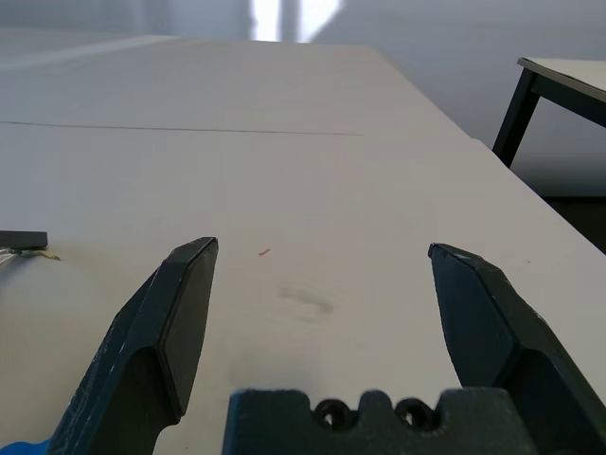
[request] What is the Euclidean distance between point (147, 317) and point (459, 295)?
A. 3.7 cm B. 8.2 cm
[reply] B
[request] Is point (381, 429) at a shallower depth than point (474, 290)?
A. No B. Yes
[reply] B
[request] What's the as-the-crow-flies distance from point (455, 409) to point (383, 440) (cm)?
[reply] 1.5 cm
